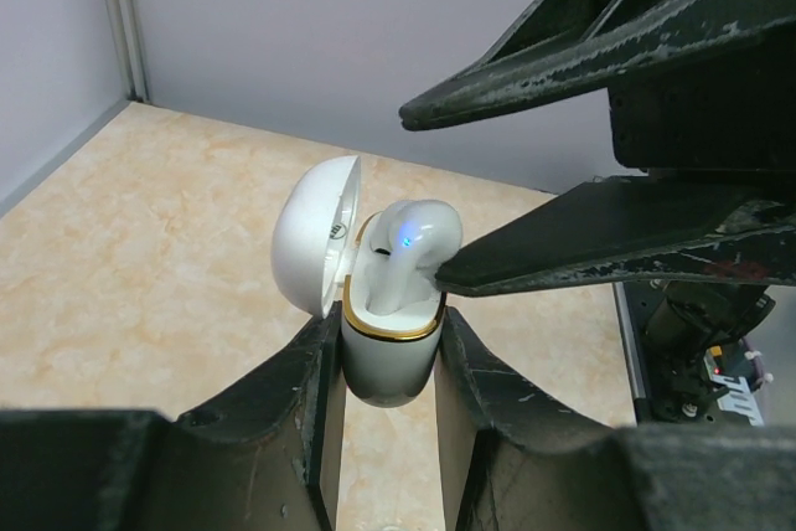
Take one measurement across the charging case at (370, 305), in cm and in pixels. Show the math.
Real size ≈ 5.4 cm
Opposite edges: (295, 186), (422, 386)
Apparent size = sqrt((422 - 295)^2 + (386 - 186)^2) = 237 px
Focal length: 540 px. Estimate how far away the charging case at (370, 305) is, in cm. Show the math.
Distance from the camera = focal length * real size / apparent size = 540 * 5.4 / 237 = 12.3 cm
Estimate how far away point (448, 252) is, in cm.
12.2
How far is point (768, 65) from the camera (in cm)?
11.9
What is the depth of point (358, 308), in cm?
11.3
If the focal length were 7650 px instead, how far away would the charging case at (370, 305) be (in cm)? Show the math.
Distance from the camera = focal length * real size / apparent size = 7650 * 5.4 / 237 = 174.3 cm
